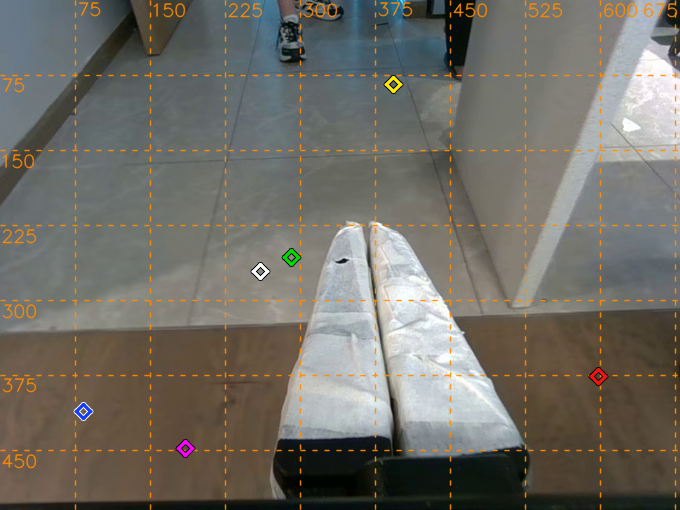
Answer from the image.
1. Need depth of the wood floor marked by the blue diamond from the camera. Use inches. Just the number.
31.7
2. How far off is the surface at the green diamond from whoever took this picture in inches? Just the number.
42.9
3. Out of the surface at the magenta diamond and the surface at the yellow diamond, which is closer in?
surface at the magenta diamond
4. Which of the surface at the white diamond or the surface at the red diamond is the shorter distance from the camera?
surface at the red diamond
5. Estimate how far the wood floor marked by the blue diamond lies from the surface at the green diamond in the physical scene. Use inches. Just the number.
20.5
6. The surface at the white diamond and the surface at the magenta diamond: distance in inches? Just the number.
16.4
